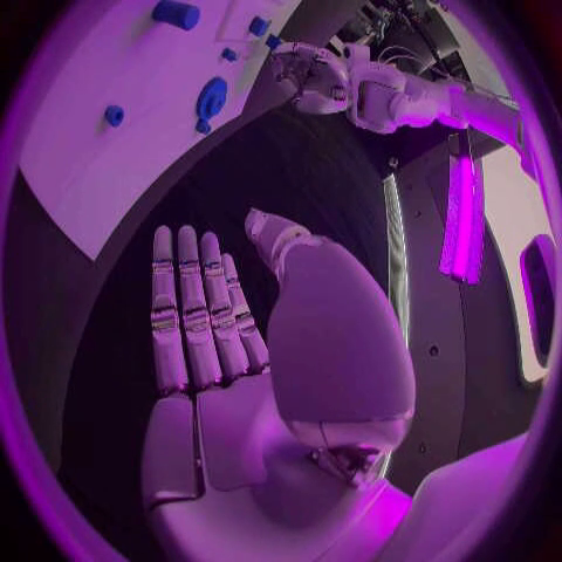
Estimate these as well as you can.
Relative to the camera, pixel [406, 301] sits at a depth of 140.7 cm.
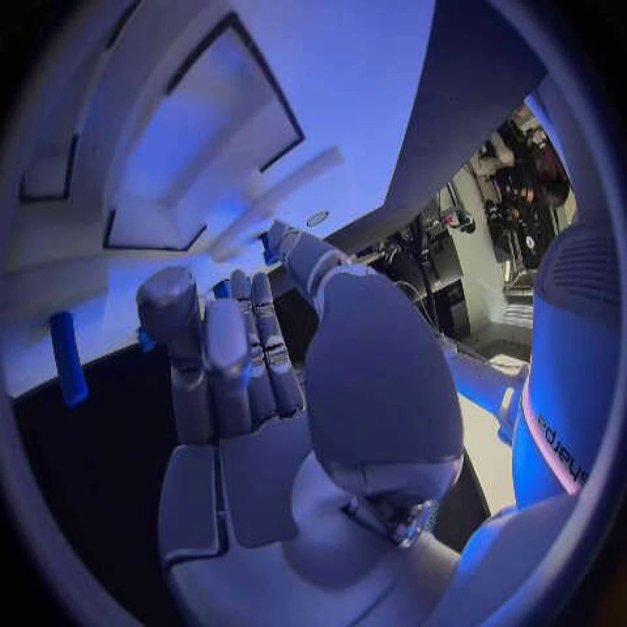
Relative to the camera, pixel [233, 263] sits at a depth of 15.7 cm.
